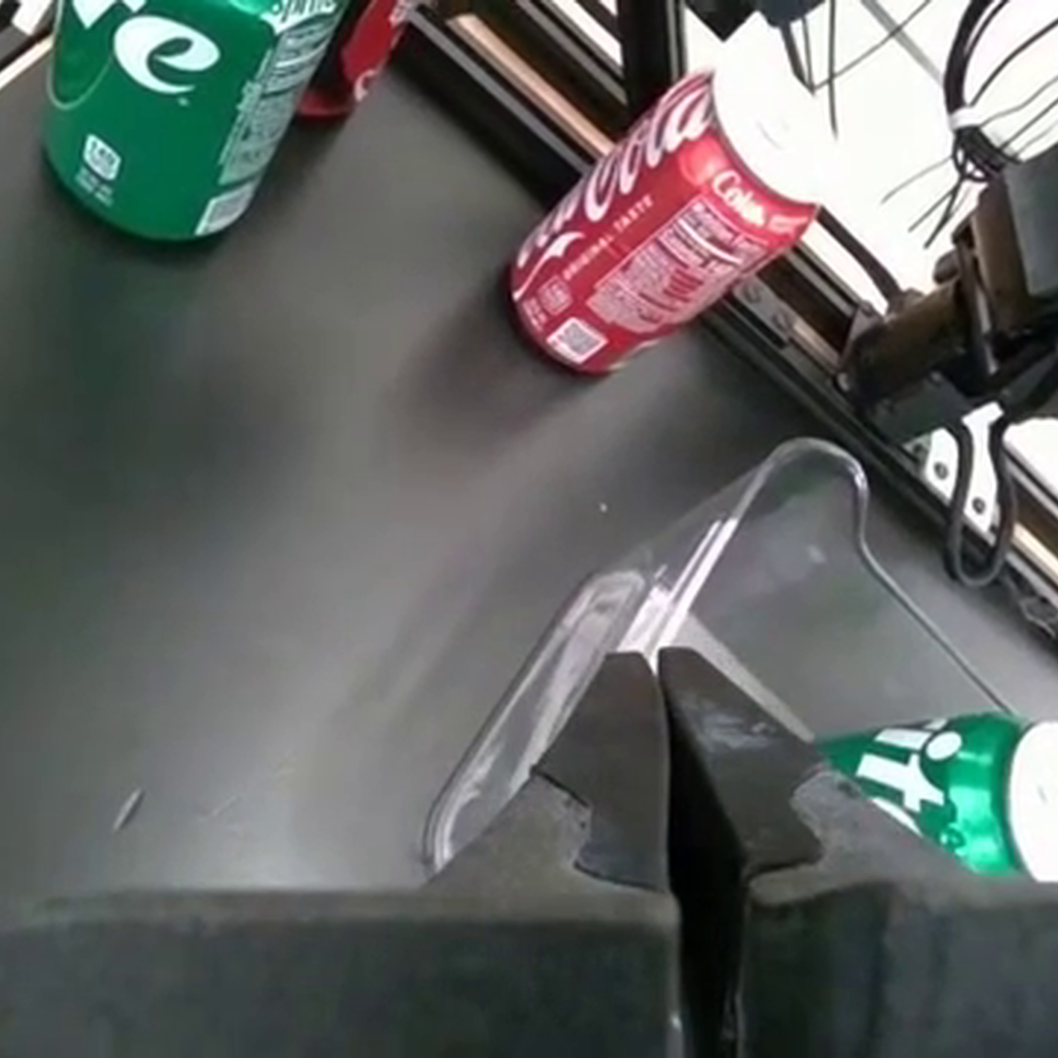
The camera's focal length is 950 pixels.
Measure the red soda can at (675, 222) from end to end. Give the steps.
True span ≈ 12.9 cm
Endpoints: (546, 352), (806, 92)
Span in the image = √((806 - 546)² + (352 - 92)²) = 368 px
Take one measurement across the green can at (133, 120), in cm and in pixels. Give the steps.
True span ≈ 7.2 cm
Endpoints: (48, 120), (289, 120)
Span in the image = 289 - 48 = 241 px
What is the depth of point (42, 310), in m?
0.287
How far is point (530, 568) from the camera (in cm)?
35.4
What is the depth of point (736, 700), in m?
0.089
